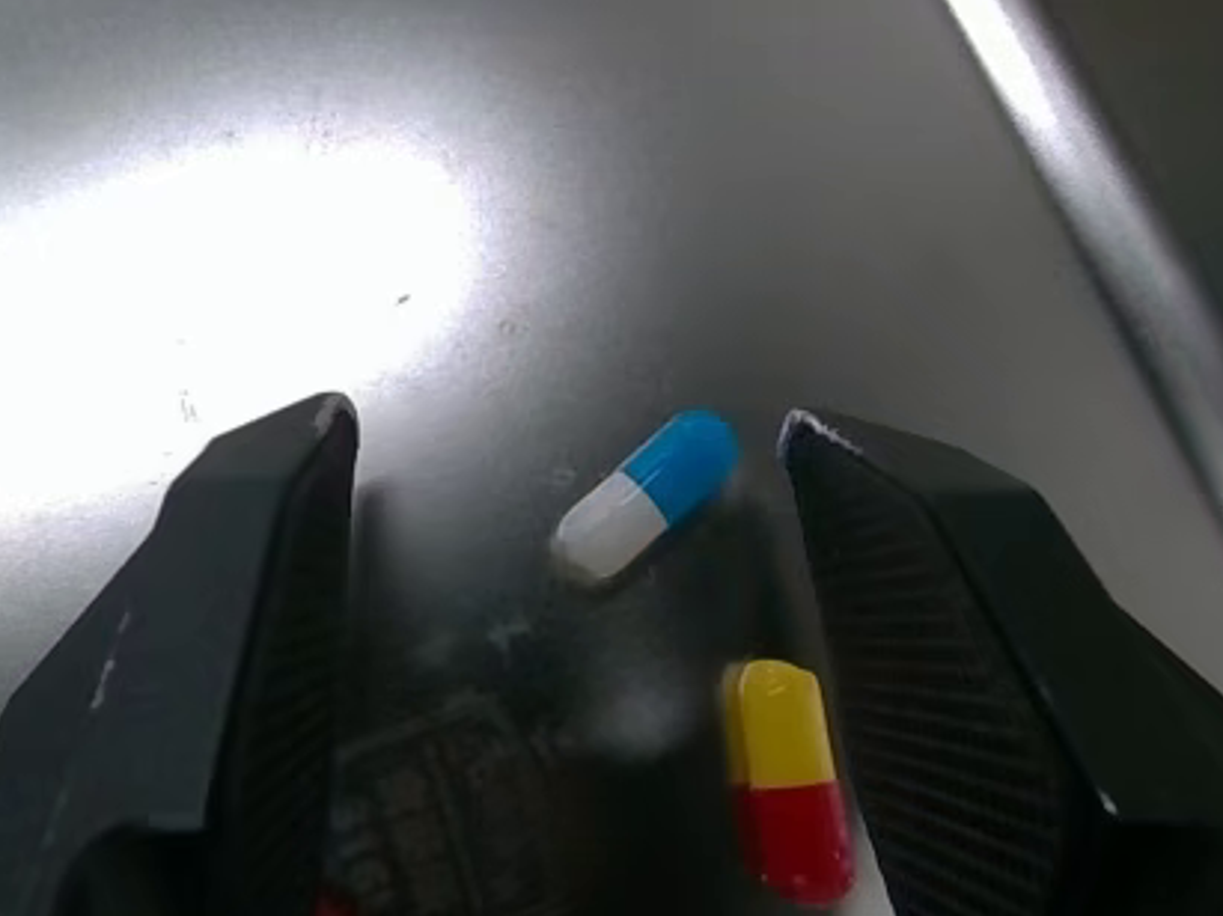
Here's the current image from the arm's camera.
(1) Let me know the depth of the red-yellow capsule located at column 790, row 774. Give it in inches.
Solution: 4
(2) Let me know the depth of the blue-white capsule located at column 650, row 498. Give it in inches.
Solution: 4
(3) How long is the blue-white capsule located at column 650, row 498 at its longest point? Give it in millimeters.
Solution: 21
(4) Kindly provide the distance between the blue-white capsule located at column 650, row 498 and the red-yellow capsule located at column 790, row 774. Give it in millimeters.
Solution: 28
